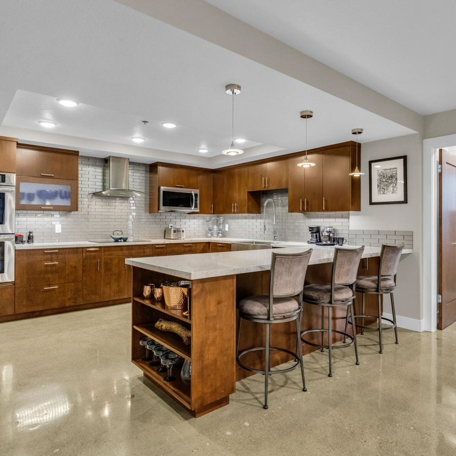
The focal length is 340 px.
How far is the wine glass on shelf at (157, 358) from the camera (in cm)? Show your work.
Edges: (161, 345), (158, 372)
Physical span ≈ 19.4 cm
Span in the image = sqrt((161 - 158)^2 + (372 - 345)^2) = 27 px
Depth = focal length * physical span / span in the image = 340 * 19.4 / 27 = 244.3 cm
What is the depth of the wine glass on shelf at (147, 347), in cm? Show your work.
Edges: (146, 336), (146, 361)
Physical span ≈ 20.0 cm
Span in the image = 361 - 336 = 25 px
Depth = focal length * physical span / span in the image = 340 * 20.0 / 25 = 272.0 cm
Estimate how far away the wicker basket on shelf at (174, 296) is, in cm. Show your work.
Edges: (161, 285), (191, 285)
Physical span ≈ 20.1 cm
Span in the image = 191 - 161 = 30 px
Depth = focal length * physical span / span in the image = 340 * 20.1 / 30 = 227.8 cm
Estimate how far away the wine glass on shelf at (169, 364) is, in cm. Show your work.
Edges: (171, 351), (165, 381)
Physical span ≈ 21.3 cm
Span in the image = sqrt((171 - 165)^2 + (381 - 351)^2) = 31 px
Depth = focal length * physical span / span in the image = 340 * 21.3 / 31 = 233.6 cm
